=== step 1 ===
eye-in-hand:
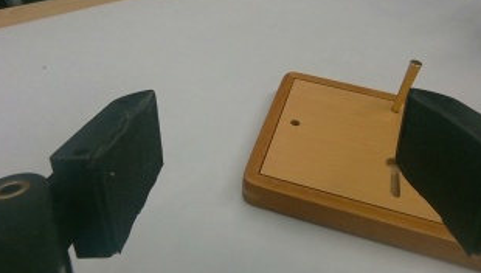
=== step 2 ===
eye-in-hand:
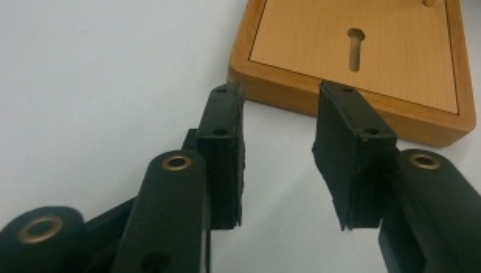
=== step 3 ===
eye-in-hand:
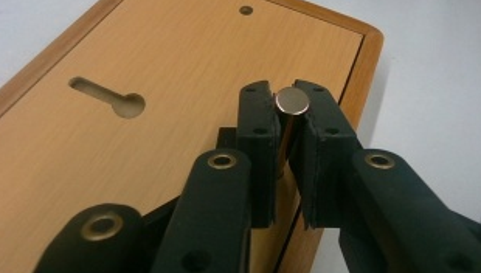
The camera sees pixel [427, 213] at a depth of 5.8 cm.
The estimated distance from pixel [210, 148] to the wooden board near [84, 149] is 4.1 cm.
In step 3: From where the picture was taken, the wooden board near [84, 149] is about 11.4 cm away.
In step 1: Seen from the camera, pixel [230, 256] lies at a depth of 17.8 cm.
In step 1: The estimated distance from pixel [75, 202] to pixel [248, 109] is 20.2 cm.
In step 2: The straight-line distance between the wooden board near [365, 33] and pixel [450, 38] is 5.2 cm.
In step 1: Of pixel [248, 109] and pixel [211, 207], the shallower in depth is pixel [211, 207].
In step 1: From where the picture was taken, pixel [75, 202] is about 7.4 cm away.
